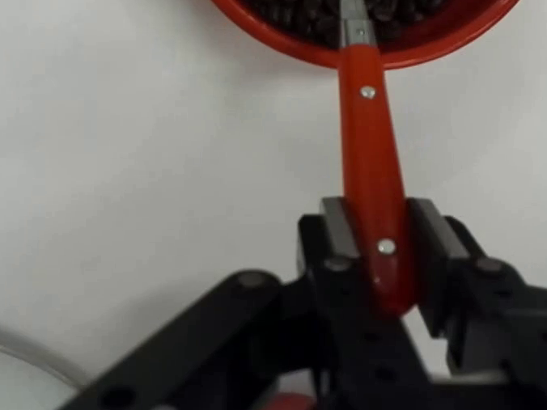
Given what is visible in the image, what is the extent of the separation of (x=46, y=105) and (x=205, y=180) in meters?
0.09

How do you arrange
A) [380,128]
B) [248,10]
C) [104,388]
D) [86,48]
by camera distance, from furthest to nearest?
[86,48], [248,10], [380,128], [104,388]

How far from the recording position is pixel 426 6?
252 millimetres

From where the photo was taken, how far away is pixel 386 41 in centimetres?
25.2

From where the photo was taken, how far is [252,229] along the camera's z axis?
0.29 m

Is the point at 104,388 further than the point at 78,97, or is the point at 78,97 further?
the point at 78,97

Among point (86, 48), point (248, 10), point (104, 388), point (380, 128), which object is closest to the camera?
point (104, 388)

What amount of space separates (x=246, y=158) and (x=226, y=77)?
4.1 cm

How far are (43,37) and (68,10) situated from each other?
0.02 metres

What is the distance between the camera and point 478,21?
0.23 metres

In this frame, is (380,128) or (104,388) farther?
(380,128)

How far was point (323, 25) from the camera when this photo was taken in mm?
251

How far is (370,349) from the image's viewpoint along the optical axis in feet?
0.31

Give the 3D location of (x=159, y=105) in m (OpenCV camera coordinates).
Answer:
(-0.056, -0.049, 0.287)

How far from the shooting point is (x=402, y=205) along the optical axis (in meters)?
0.16

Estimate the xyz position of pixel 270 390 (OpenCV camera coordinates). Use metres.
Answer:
(-0.001, 0.039, 0.126)

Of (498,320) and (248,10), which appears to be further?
(248,10)

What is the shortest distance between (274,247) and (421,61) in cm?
11.7

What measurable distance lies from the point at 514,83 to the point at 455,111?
3.3cm

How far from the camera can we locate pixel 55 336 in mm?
291

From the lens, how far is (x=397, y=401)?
3.29 inches

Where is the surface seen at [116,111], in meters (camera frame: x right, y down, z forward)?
(-0.077, -0.046, 0.286)

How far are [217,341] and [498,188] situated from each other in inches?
9.25
